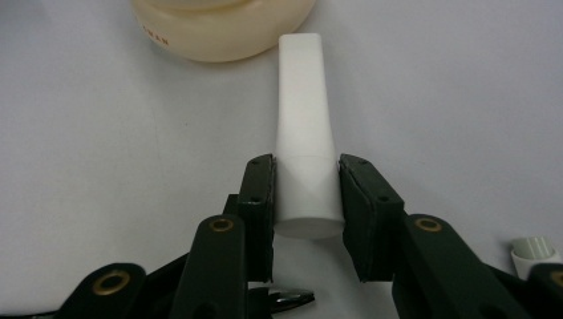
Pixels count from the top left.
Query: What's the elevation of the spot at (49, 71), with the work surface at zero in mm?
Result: It's 0 millimetres up.
